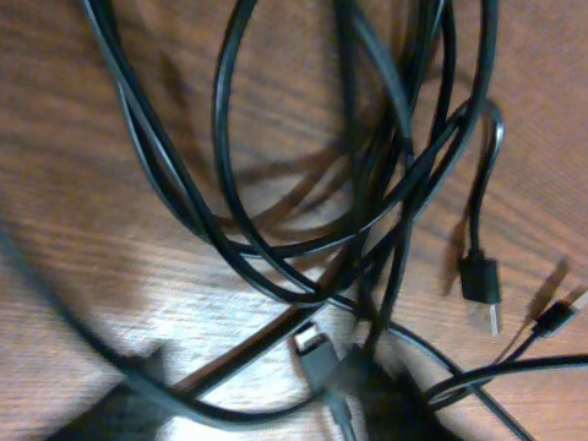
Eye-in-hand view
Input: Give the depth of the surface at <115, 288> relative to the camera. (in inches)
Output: 3.8 inches, roughly.
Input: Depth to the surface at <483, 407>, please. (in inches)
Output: 9.0 inches.
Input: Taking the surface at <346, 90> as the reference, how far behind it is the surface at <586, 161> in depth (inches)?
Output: Around 3.1 inches, I think.
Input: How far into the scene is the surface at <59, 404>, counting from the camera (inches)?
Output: The depth is 4.0 inches.
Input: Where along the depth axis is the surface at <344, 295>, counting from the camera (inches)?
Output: Around 5.5 inches.
